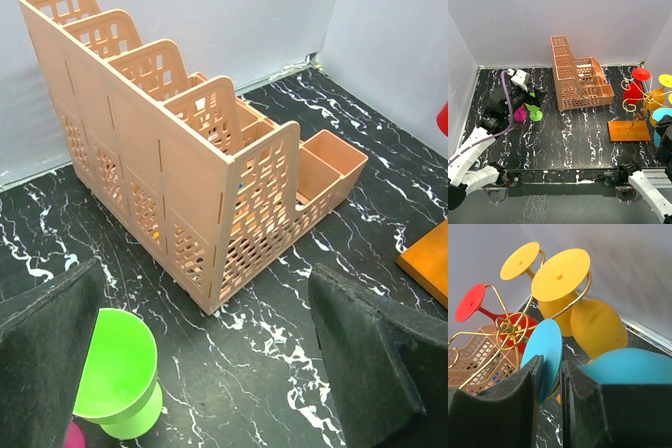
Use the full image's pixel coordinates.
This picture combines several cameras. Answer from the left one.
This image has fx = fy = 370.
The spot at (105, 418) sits 25.2 cm from the camera.
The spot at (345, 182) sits 54.1 cm from the camera.
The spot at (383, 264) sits 54.4 cm from the camera.
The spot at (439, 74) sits 67.6 cm from the camera.
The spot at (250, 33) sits 71.6 cm from the camera.
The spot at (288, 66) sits 84.5 cm from the camera.
